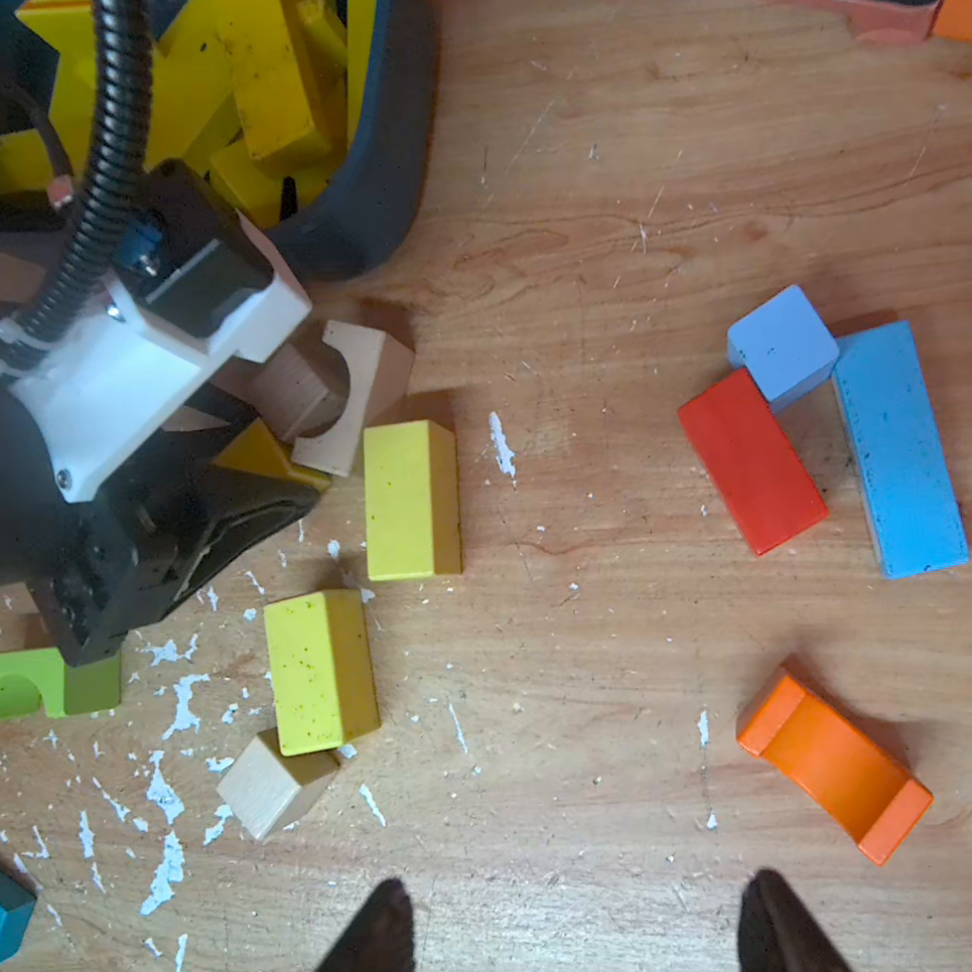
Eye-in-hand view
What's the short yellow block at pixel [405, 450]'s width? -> 3.7 cm
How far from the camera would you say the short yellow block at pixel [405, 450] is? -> 27.6 cm
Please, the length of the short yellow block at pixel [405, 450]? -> 5.9 cm
